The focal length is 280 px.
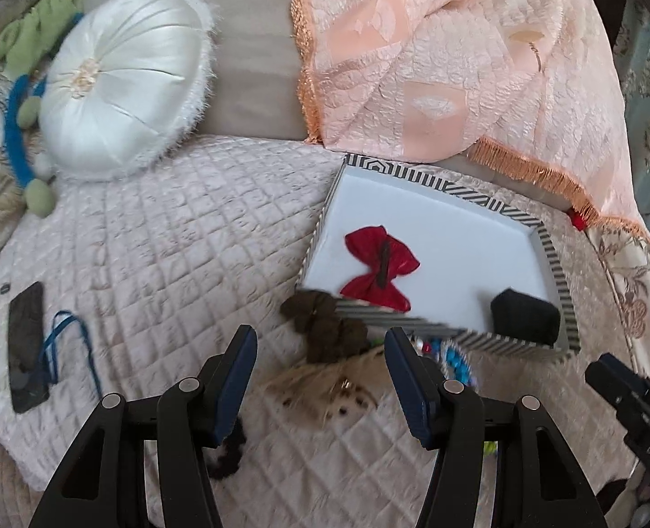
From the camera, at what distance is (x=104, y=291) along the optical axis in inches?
8.92

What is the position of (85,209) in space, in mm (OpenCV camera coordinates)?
(-363, -85, 300)

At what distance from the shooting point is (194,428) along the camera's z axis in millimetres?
60

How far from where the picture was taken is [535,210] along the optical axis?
429 mm

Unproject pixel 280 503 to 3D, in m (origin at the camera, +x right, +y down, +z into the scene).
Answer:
(-0.031, 0.173, 0.143)

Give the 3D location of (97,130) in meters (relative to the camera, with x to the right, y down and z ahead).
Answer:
(-0.340, -0.202, 0.277)

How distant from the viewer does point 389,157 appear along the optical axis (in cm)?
44.0

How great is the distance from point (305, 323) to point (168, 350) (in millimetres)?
126

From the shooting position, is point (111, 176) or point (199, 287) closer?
point (199, 287)

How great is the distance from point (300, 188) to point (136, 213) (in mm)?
228

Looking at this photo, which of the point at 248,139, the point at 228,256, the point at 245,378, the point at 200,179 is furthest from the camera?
the point at 248,139

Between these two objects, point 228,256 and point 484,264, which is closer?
point 228,256

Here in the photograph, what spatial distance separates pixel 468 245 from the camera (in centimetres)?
32.6

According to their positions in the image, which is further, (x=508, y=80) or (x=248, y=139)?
(x=248, y=139)

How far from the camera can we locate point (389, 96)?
382mm

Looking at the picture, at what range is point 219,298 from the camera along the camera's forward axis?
0.249 meters

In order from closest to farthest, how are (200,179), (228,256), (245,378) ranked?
1. (245,378)
2. (228,256)
3. (200,179)

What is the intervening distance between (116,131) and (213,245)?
25.4 cm

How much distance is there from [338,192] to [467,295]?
204mm

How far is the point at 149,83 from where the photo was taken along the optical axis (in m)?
0.274

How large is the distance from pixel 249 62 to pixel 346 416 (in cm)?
52.9

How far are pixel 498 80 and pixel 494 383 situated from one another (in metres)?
0.437

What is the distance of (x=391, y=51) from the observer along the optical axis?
0.322 meters
